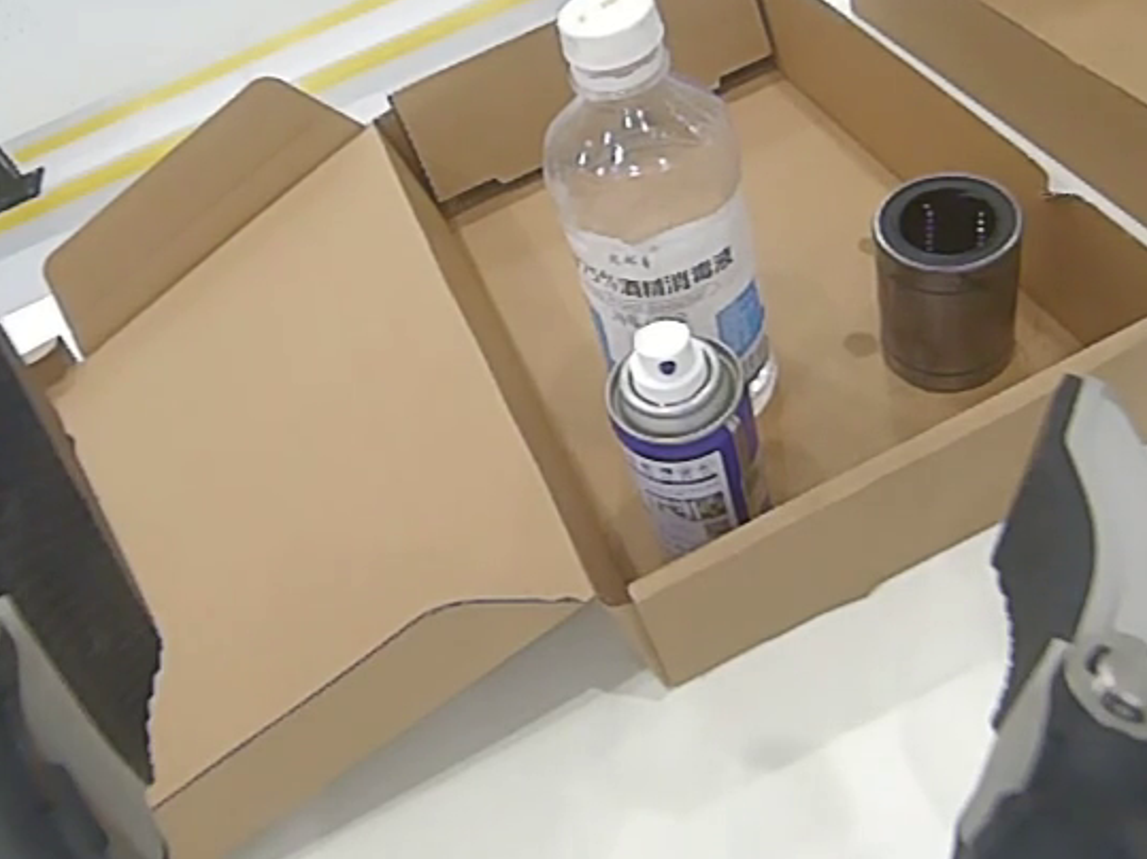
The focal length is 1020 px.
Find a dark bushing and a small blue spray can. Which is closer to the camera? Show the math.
Dark bushing: pixel (950, 271), depth: about 34.9 cm
Small blue spray can: pixel (686, 436), depth: about 30.4 cm
Comparison: 30.4 < 34.9
Closer to the camera: small blue spray can
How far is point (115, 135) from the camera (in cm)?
243.4
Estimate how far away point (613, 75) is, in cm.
30.6
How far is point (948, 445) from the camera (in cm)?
30.9
